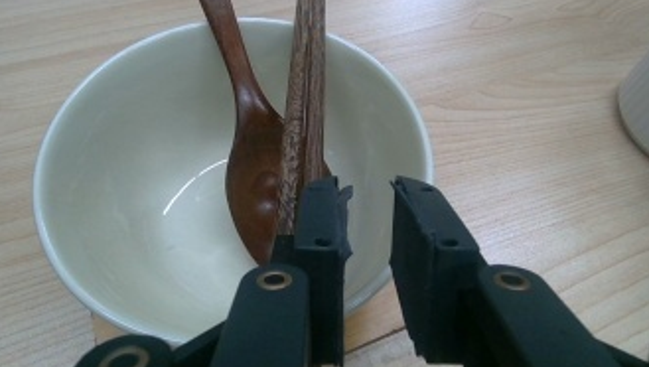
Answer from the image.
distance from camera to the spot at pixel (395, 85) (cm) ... 15.1
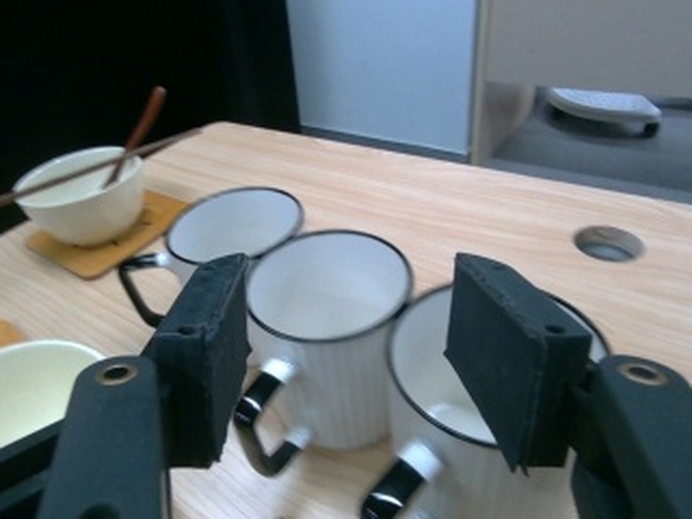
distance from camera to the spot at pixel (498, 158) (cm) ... 176.2
